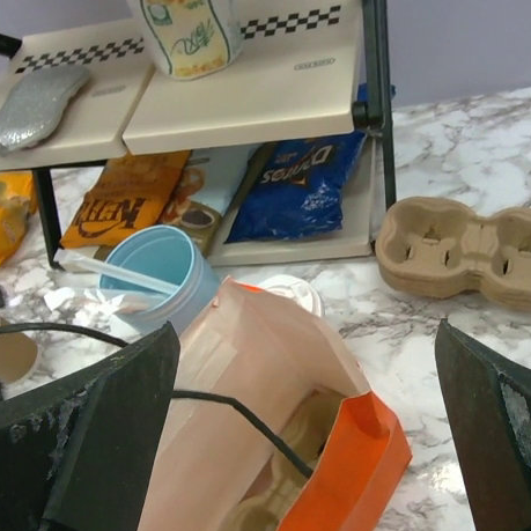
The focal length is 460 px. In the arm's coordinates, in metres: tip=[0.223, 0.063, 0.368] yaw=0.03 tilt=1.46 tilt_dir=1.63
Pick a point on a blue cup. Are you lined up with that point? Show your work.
Blue cup: pixel (160, 251)
Going straight down, the gripper lands at: (397, 498)
Error right in the picture ≈ -0.231 m
Error up in the picture ≈ 0.245 m
Picture right, in the arm's axes = (cos(yaw), sin(yaw)) = (cos(0.03), sin(0.03)) = (1.000, 0.030)
Picture up, in the arm's axes = (-sin(yaw), cos(yaw)) = (-0.030, 1.000)
Move = error right * picture right + error up * picture up = -0.231 * (1.000, 0.030) + 0.245 * (-0.030, 1.000) = (-0.238, 0.238) m
New position = tip + move = (0.223, 0.063) + (-0.238, 0.238) = (-0.015, 0.301) m
Length of the move = sqrt((-0.238)^2 + 0.238^2) = 0.337 m
Lined up (within 0.02 m)? 0.337 >= 0.02, so no
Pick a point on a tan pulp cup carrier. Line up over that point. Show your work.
Tan pulp cup carrier: pixel (526, 257)
Going straight down, the gripper lands at: (397, 498)
Error right in the picture ≈ 0.170 m
Error up in the picture ≈ 0.233 m
Picture right, in the arm's axes = (cos(yaw), sin(yaw)) = (cos(0.03), sin(0.03)) = (1.000, 0.030)
Picture up, in the arm's axes = (-sin(yaw), cos(yaw)) = (-0.030, 1.000)
Move = error right * picture right + error up * picture up = 0.170 * (1.000, 0.030) + 0.233 * (-0.030, 1.000) = (0.163, 0.238) m
New position = tip + move = (0.223, 0.063) + (0.163, 0.238) = (0.386, 0.301) m
Length of the move = sqrt(0.163^2 + 0.238^2) = 0.288 m
Lined up to begin with (within 0.02 m)? 0.288 >= 0.02, so no
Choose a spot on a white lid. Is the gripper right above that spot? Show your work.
White lid: pixel (299, 286)
Going straight down, the gripper lands at: (397, 498)
Error right in the picture ≈ -0.073 m
Error up in the picture ≈ 0.188 m
Picture right, in the arm's axes = (cos(yaw), sin(yaw)) = (cos(0.03), sin(0.03)) = (1.000, 0.030)
Picture up, in the arm's axes = (-sin(yaw), cos(yaw)) = (-0.030, 1.000)
Move = error right * picture right + error up * picture up = -0.073 * (1.000, 0.030) + 0.188 * (-0.030, 1.000) = (-0.079, 0.186) m
New position = tip + move = (0.223, 0.063) + (-0.079, 0.186) = (0.144, 0.249) m
Length of the move = sqrt((-0.079)^2 + 0.186^2) = 0.202 m
Lined up (within 0.02 m)? 0.202 >= 0.02, so no
